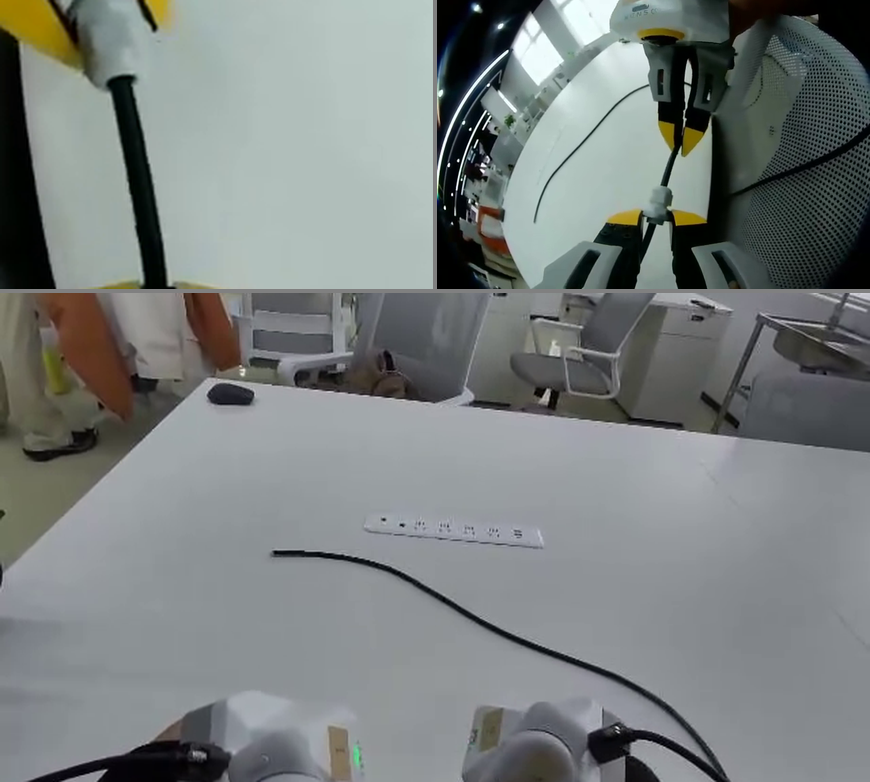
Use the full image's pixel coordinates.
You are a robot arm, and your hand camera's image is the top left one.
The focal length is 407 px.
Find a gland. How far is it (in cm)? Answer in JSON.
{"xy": [110, 35], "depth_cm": 10.8}
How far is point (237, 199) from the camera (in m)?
0.221
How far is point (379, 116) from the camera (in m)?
0.267
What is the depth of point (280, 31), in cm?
29.1
